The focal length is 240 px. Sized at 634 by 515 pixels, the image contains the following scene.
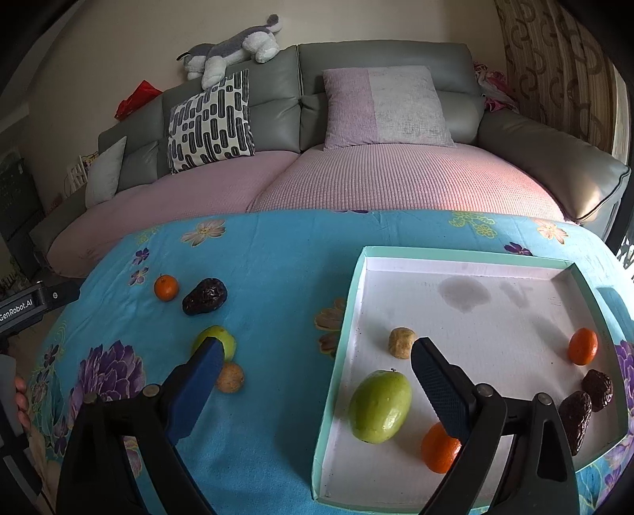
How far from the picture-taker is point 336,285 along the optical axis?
256 millimetres

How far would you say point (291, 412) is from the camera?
6.34 inches

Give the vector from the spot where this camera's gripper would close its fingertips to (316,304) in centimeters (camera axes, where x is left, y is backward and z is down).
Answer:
(0.1, -11.1, -0.4)

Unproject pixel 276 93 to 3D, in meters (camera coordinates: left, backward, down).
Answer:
(0.164, -0.800, -0.746)

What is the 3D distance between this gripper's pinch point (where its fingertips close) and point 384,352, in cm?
8.5

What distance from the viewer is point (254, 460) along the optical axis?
0.433 ft

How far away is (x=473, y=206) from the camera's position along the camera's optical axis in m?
0.36

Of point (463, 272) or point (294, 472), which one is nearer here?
point (294, 472)

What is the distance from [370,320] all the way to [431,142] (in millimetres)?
630

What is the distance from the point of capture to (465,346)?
17.3 centimetres

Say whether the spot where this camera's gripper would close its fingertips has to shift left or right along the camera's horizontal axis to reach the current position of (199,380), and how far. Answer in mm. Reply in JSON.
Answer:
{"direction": "left", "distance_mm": 47}

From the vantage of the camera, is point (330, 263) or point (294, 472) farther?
point (330, 263)

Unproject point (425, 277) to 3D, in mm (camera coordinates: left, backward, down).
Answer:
(-116, -239, 6)

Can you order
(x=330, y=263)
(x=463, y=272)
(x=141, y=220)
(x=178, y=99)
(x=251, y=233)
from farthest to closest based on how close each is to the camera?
(x=178, y=99)
(x=141, y=220)
(x=251, y=233)
(x=330, y=263)
(x=463, y=272)

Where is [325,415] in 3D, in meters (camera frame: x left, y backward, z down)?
(-0.006, -0.132, 0.088)

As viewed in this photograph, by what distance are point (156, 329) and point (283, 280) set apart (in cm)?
16.8

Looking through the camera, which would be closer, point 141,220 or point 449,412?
point 449,412

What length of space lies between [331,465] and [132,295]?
0.34 m

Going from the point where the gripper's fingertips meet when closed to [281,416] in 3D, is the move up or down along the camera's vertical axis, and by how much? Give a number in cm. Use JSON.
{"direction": "down", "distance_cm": 7.2}

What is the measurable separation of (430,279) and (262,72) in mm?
1070

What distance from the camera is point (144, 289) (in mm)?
296

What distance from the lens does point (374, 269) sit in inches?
10.17

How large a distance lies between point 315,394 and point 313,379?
13mm

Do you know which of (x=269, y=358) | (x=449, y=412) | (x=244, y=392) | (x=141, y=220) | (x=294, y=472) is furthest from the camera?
(x=141, y=220)

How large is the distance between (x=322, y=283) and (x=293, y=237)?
9.8 cm

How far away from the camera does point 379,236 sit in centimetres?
30.5

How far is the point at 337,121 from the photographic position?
0.63m
